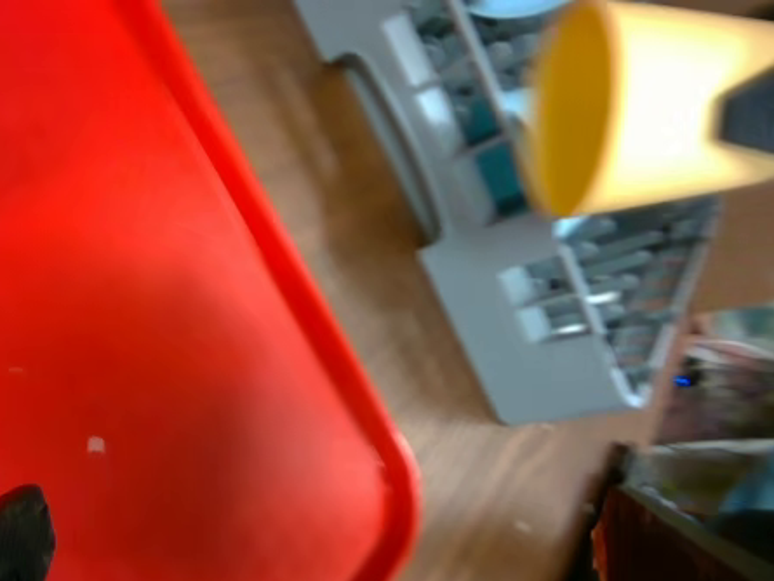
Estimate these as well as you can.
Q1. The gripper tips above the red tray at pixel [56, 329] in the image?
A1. No.

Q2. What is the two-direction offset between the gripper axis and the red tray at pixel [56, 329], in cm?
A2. Go 11.9 centimeters left and 4.2 centimeters down.

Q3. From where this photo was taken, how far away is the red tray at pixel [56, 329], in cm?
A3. About 24.6 centimeters.

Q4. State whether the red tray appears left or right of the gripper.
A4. The answer is left.

